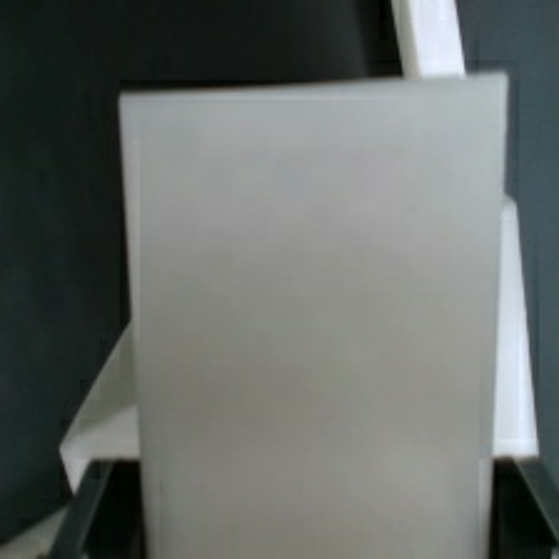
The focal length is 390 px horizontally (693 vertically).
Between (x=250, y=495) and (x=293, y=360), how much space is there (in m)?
0.017

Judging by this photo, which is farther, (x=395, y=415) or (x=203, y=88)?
(x=203, y=88)

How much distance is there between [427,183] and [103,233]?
211 millimetres

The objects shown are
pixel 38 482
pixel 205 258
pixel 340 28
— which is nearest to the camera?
pixel 205 258

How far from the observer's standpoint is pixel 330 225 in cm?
6.7

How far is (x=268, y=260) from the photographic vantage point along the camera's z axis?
2.67 inches

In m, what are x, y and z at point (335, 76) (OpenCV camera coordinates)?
(0.029, -0.061, 0.216)

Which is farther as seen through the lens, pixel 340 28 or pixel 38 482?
pixel 38 482

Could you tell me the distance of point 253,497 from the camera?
2.90 inches

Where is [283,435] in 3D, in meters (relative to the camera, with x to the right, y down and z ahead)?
(0.000, 0.016, 0.072)

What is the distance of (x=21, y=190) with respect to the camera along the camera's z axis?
0.752 ft

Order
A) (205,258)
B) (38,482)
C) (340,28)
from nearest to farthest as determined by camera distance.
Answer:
(205,258) → (340,28) → (38,482)

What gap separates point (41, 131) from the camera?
223 mm

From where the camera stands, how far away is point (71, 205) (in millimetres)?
230

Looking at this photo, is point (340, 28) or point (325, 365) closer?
point (325, 365)

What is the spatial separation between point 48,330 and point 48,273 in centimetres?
2.1

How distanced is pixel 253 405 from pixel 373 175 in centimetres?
3.1

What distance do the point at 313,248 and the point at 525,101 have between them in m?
0.203

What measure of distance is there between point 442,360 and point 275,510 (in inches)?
1.34

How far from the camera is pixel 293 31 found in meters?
0.212

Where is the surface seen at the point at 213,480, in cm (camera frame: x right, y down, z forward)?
(-1.3, 2.2, 7.3)

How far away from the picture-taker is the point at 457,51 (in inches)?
7.28

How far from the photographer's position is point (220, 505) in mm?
74
